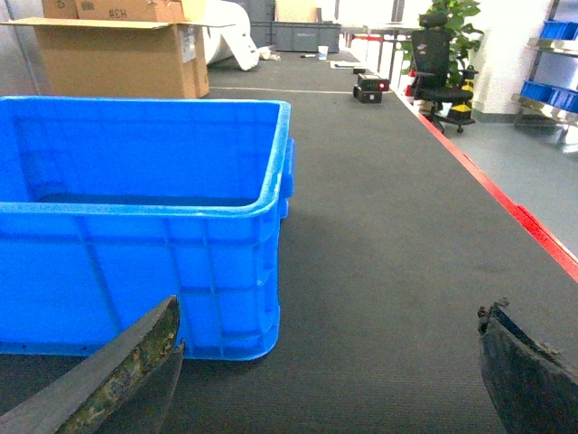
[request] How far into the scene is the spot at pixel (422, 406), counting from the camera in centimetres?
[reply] 31
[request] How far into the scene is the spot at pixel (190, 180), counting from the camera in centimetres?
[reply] 58
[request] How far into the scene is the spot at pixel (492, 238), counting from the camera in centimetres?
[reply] 54
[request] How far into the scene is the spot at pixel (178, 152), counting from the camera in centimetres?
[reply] 56
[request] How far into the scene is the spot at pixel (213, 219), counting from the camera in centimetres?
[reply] 25
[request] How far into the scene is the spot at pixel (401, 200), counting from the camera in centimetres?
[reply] 65
